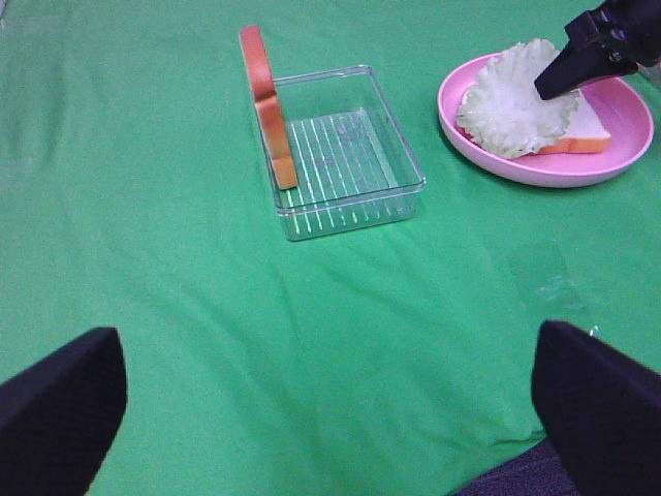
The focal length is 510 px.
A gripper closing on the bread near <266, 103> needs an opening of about 2 cm.
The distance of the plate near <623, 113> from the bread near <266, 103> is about 38 cm.
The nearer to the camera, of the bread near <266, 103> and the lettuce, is the bread.
